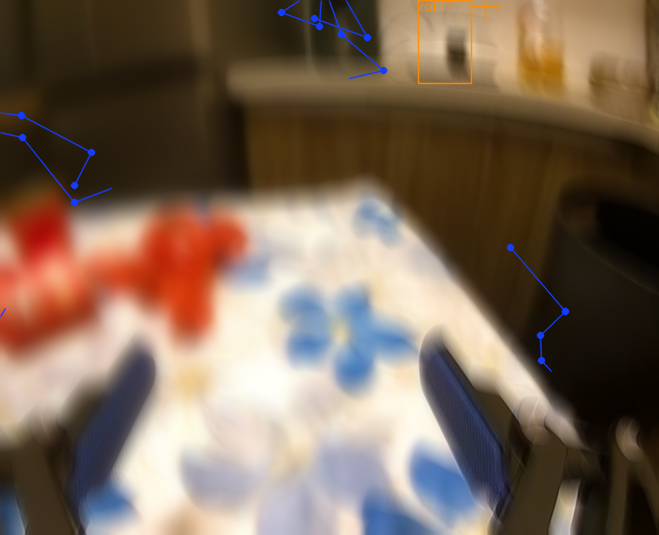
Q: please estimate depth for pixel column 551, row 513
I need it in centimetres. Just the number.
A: 4.8
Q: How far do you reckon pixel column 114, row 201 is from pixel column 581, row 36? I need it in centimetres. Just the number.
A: 165.8
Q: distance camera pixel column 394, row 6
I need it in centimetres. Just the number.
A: 107.0
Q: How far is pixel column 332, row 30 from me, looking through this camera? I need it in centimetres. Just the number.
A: 94.6
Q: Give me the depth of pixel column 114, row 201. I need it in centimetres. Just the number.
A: 99.2
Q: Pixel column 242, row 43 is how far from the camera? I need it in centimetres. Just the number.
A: 84.4
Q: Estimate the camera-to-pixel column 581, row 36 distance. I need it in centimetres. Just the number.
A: 90.9
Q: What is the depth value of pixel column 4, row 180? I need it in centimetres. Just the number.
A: 93.7
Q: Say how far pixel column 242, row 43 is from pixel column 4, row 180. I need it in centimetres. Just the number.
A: 97.1
